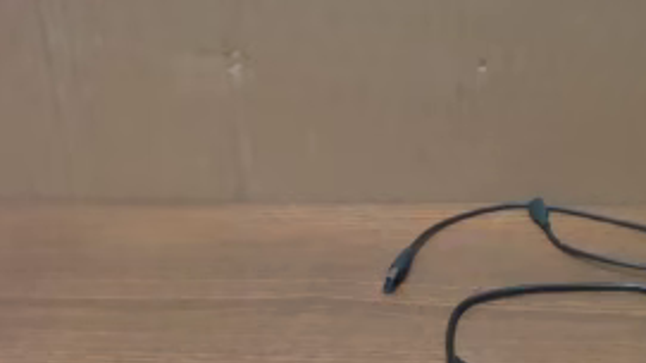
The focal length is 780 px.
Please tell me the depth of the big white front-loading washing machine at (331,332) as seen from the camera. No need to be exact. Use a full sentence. I can't tell, because I don't see any big white front-loading washing machine.
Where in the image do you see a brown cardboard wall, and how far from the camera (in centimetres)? (411,1), 58 cm
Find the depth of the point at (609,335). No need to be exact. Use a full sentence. The distance from the camera to the point at (609,335) is 44 cm.
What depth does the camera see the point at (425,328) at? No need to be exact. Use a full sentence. The photo places the point at (425,328) at a depth of 46 cm.
